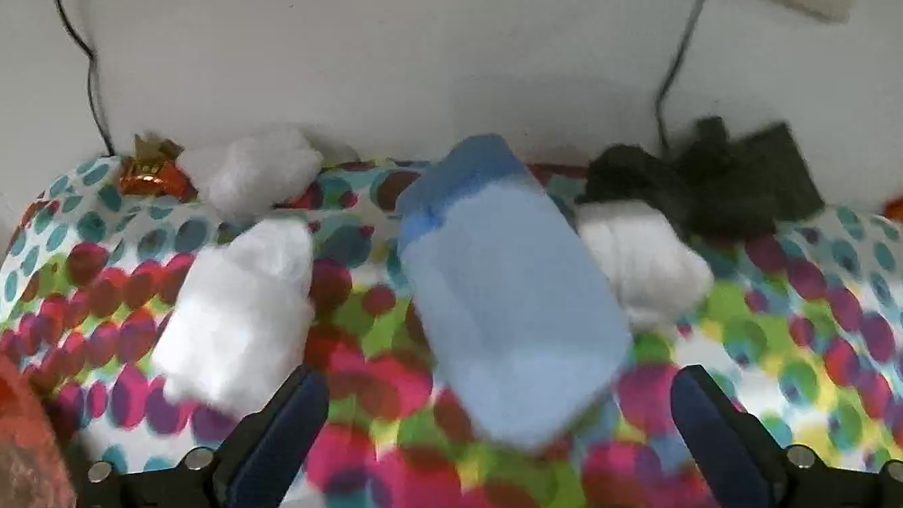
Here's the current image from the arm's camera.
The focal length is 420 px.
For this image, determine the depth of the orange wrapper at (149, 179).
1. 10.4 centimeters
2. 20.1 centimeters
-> 2
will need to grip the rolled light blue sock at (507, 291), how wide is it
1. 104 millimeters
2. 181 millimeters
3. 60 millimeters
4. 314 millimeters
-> 3
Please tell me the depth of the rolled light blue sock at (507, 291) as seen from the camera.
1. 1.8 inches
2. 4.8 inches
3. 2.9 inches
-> 2
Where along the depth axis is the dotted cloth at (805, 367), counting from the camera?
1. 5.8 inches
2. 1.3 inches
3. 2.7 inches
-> 1
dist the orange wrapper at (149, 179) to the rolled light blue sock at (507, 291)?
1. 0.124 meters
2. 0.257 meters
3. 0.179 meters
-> 2
